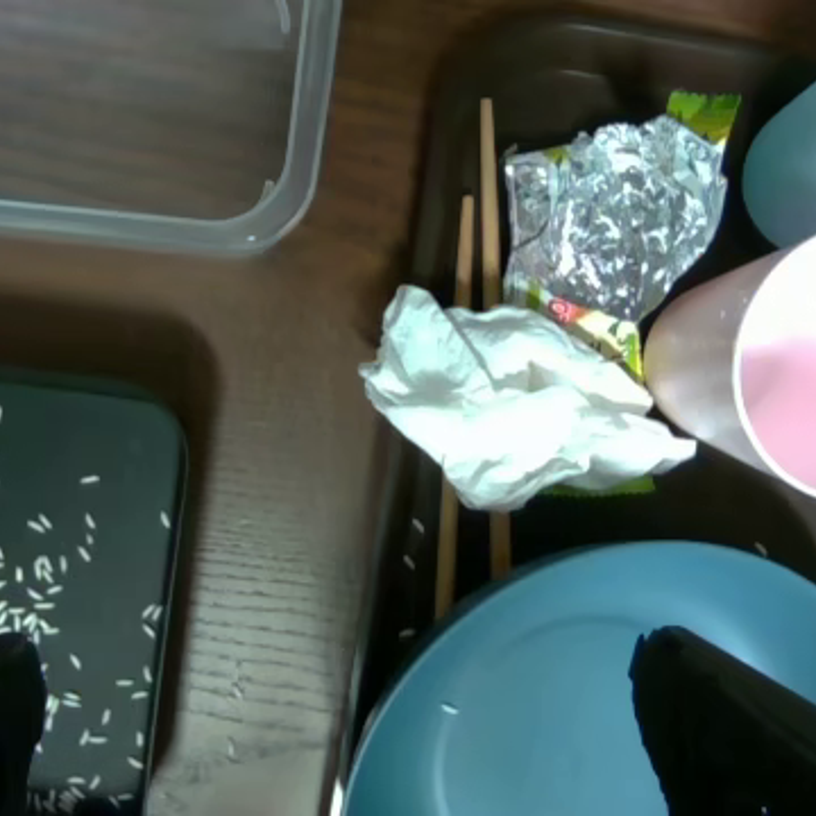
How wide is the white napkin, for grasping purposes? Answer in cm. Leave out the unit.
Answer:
6
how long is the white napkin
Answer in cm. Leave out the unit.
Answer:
10
